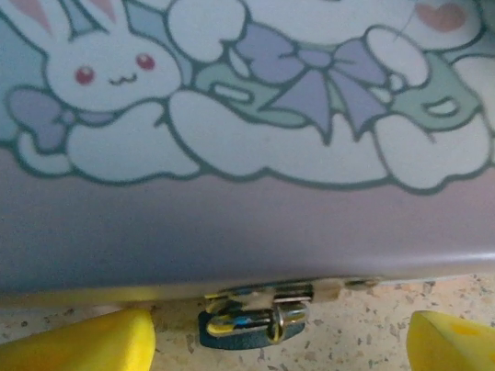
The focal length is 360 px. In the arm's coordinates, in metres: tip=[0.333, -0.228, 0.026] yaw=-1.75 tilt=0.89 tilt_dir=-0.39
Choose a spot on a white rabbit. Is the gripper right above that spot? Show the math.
White rabbit: pixel (106, 70)
Going straight down, the gripper lands at: (279, 329)
Error right in the image ≈ -0.035 m
Error up in the image ≈ 0.023 m
Image right, in the arm's axes = (cos(yaw), sin(yaw)) = (cos(-1.75), sin(-1.75)) = (-0.178, -0.984)
Image up, in the arm's axes = (-sin(yaw), cos(yaw)) = (0.984, -0.178)
Move = error right × image right + error up × image up = -0.035 × (-0.178, -0.984) + 0.023 × (0.984, -0.178) = (0.029, 0.030) m
Goal = tip + move = (0.333, -0.228) + (0.029, 0.030) = (0.362, -0.198) m
Distance to move = √(0.029² + 0.030²) = 0.042 m
Lined up (within 0.02 m)? 0.042 ≥ 0.02, so no
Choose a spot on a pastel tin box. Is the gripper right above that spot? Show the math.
Pastel tin box: pixel (194, 136)
Going straight down, the gripper lands at: (279, 329)
Error right in the image ≈ -0.025 m
Error up in the image ≈ 0.017 m
Image right, in the arm's axes = (cos(yaw), sin(yaw)) = (cos(-1.75), sin(-1.75)) = (-0.178, -0.984)
Image up, in the arm's axes = (-sin(yaw), cos(yaw)) = (0.984, -0.178)
Move = error right × image right + error up × image up = -0.025 × (-0.178, -0.984) + 0.017 × (0.984, -0.178) = (0.021, 0.022) m
Goal = tip + move = (0.333, -0.228) + (0.021, 0.022) = (0.354, -0.206) m
Distance to move = √(0.021² + 0.022²) = 0.030 m
Lined up (within 0.02 m)? 0.030 ≥ 0.02, so no
